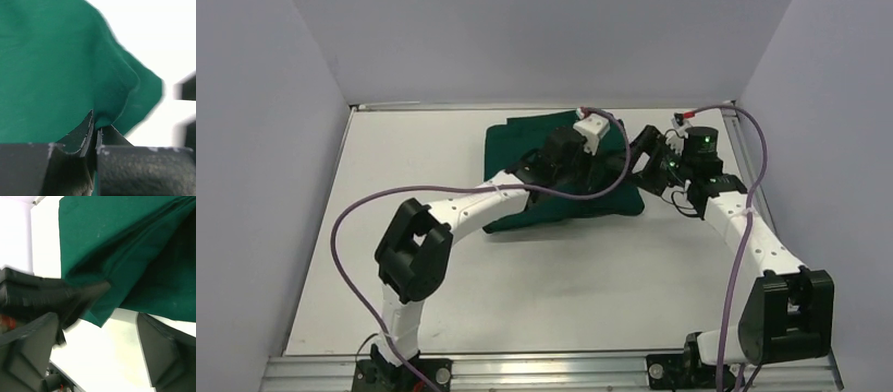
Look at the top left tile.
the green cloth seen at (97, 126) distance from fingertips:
45 mm
